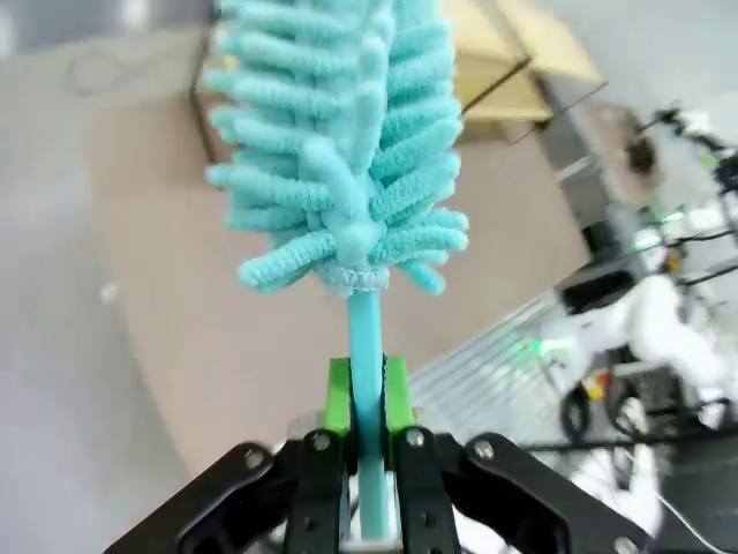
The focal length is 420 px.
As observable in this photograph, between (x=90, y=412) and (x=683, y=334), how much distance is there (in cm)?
170.7

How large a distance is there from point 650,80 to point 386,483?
12.393ft

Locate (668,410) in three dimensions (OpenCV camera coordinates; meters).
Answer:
(2.174, 0.929, 2.433)

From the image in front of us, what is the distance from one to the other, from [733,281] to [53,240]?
3.878 m

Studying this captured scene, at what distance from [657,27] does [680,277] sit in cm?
210.3

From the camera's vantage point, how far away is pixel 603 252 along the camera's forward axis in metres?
2.494

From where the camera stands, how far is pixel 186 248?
56.4 centimetres

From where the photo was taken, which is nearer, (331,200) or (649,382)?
(331,200)

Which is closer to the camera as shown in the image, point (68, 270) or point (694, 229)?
point (68, 270)

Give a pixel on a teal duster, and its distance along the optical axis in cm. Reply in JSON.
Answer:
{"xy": [346, 150], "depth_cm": 10.7}

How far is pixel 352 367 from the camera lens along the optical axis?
0.131 metres

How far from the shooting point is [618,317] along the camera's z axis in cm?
96.2

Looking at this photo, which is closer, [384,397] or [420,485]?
[420,485]

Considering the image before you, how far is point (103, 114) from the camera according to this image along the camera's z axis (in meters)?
0.537

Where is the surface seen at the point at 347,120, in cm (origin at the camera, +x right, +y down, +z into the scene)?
(-0.6, -4.3, 10.4)

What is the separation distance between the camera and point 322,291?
662 millimetres

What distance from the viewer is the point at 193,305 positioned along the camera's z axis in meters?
0.549

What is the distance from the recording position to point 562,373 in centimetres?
110.1
